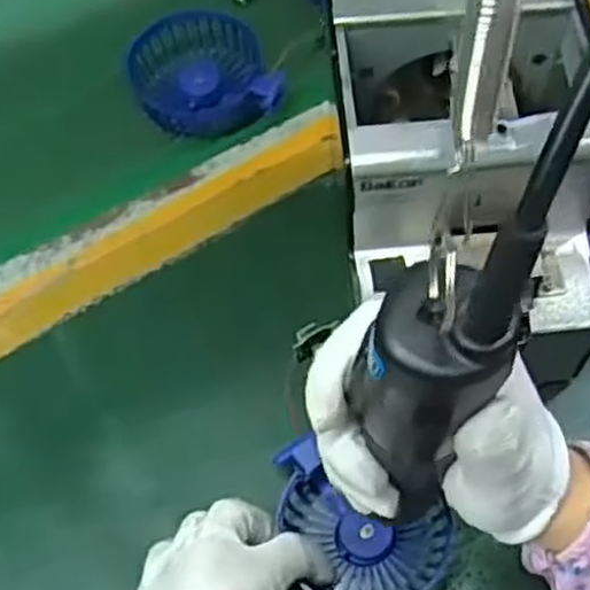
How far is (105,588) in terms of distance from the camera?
1.407ft

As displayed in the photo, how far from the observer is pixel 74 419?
48.0 cm

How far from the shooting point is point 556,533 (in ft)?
0.994

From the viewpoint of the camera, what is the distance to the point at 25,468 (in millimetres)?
466

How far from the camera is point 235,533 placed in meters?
0.378

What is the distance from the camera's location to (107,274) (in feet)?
1.685

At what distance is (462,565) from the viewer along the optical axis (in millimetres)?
412

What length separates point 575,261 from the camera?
40.0 centimetres
